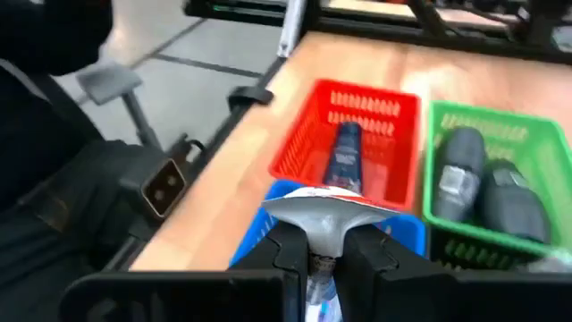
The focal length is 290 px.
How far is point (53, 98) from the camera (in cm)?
58.3
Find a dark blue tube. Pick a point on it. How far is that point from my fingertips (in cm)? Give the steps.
Where the fingertips would meet: pixel (316, 210), depth ≈ 10.9 cm
Dark blue tube: pixel (344, 154), depth ≈ 28.9 cm
Forward = object depth - fingertip depth = 28.9 - 10.9 = 18.0 cm
Right of the fingertips ≈ 4.6 cm
Down from the fingertips ≈ -2.6 cm
Distance = √(forward² + right² + down²) = √(18.0² + 4.6² + (-2.6)²) = 18.8 cm
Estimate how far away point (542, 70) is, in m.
0.432
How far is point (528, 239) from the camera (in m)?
0.207
